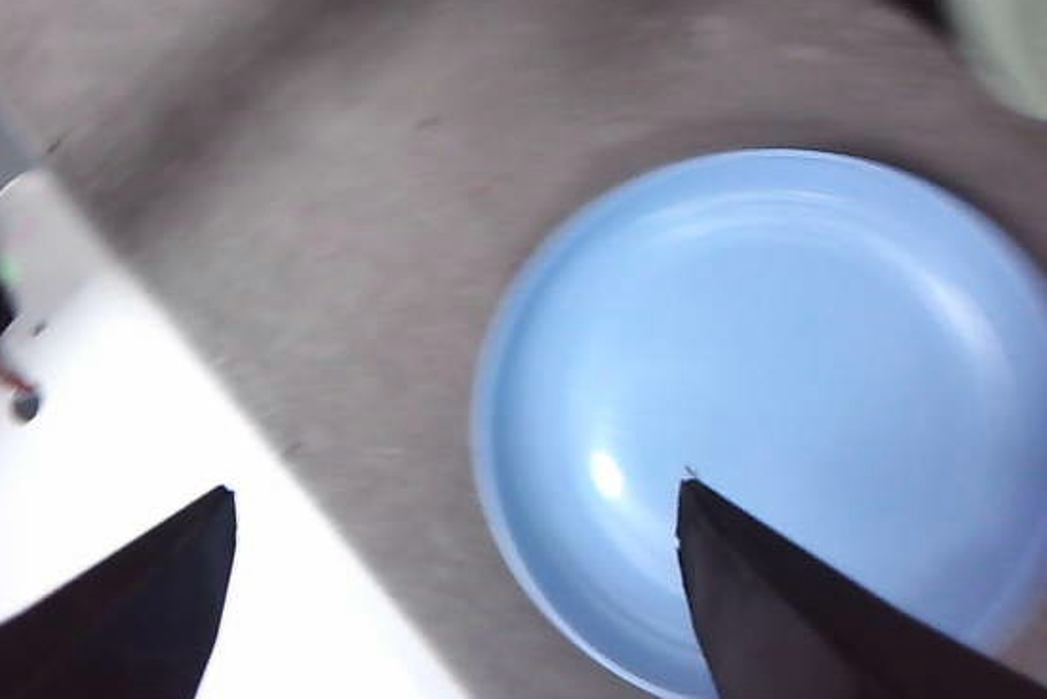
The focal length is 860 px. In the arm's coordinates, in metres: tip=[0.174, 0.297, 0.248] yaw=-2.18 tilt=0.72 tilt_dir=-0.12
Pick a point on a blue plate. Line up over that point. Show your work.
Blue plate: at (790, 326)
Going straight down, the gripper lands at: (676, 527)
Error right in the picture: about 0.046 m
Error up in the picture: about 0.074 m
Picture right, in the arm's axes = (cos(yaw), sin(yaw)) = (cos(-2.18), sin(-2.18)) = (-0.572, -0.820)
Picture up, in the arm's axes = (-sin(yaw), cos(yaw)) = (0.820, -0.572)
Move = error right * picture right + error up * picture up = 0.046 * (-0.572, -0.820) + 0.074 * (0.820, -0.572) = (0.034, -0.080) m
Target = tip + move = (0.174, 0.297) + (0.034, -0.080) = (0.208, 0.217) m
Distance to move = sqrt(0.034^2 + (-0.080)^2) = 0.087 m
Lined up to begin with (within 0.02 m)? 0.087 >= 0.02, so no
